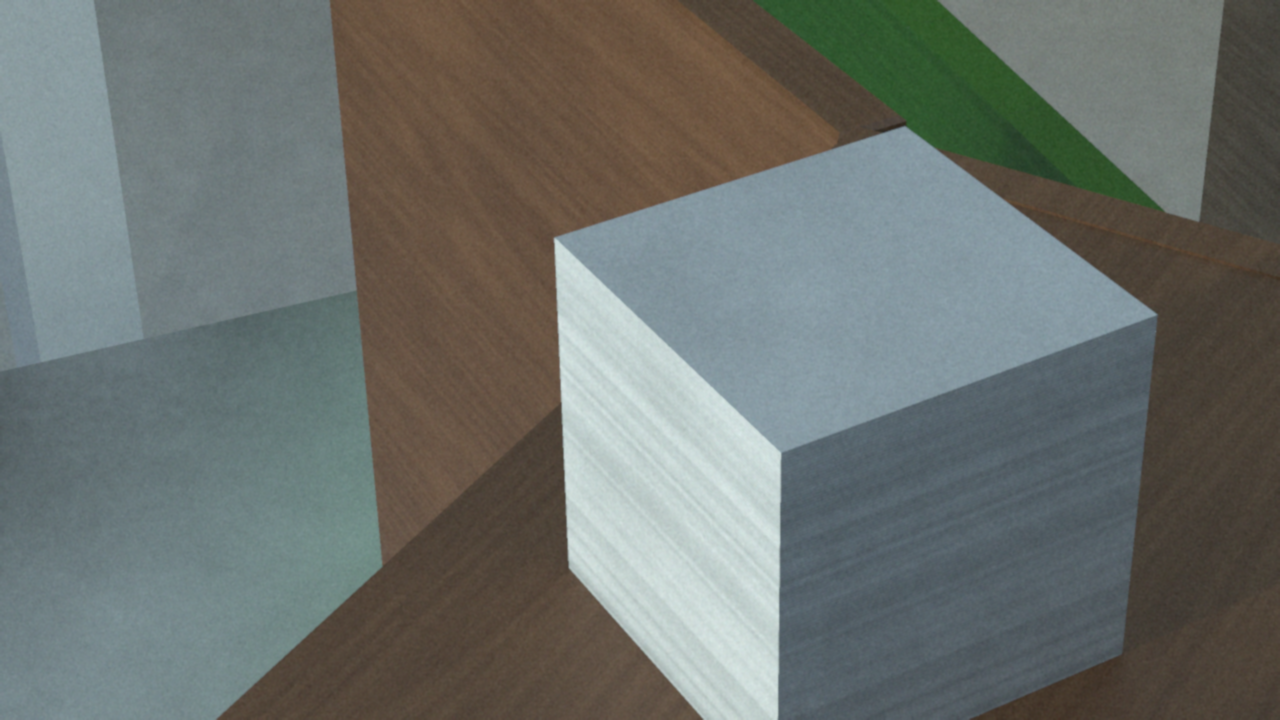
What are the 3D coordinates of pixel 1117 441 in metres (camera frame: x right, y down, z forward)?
(0.058, 0.010, 0.335)

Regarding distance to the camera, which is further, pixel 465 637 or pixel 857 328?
pixel 465 637

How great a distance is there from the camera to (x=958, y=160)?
1.511 feet

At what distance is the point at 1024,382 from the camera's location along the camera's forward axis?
1.053 feet

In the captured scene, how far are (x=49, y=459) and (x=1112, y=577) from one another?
2.994 ft

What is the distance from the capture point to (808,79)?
1.593ft

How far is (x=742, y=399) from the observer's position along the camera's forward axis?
12.39 inches

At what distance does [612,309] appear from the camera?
33.5cm

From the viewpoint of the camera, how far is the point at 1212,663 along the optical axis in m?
0.355

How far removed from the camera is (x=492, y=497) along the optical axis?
387 mm

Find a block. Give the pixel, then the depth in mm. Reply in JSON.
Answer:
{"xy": [851, 439], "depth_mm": 311}

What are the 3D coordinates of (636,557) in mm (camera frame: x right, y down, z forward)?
(0, 25, 352)

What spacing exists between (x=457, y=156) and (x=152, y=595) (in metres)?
0.533

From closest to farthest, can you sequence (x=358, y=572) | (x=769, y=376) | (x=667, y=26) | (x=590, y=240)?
(x=769, y=376) < (x=590, y=240) < (x=667, y=26) < (x=358, y=572)

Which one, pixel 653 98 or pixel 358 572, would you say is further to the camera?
pixel 358 572

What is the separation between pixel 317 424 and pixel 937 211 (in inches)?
35.17

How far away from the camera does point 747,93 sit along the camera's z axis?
49.4 centimetres

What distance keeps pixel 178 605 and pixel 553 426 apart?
74.5 cm
